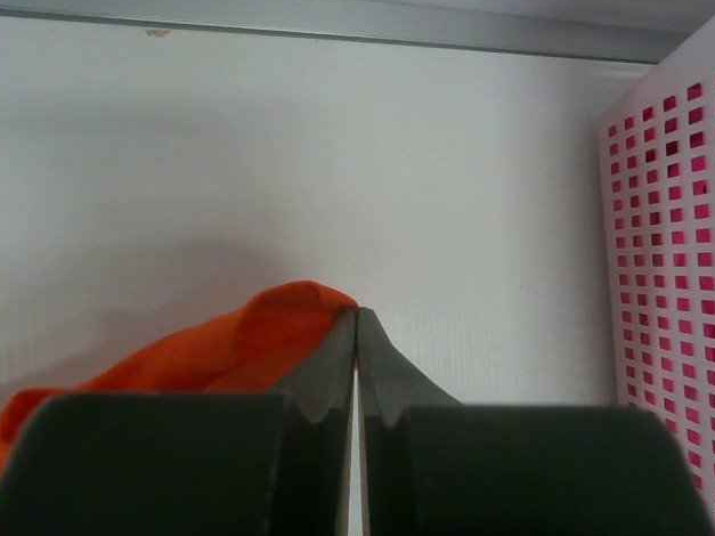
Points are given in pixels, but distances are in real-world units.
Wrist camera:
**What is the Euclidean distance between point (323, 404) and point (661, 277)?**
Point (323, 404) and point (661, 277) sit about 218 mm from each other.

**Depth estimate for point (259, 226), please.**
The depth of point (259, 226) is 215 mm.

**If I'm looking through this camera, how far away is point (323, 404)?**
Along the camera's viewing axis, point (323, 404) is 73 mm out.

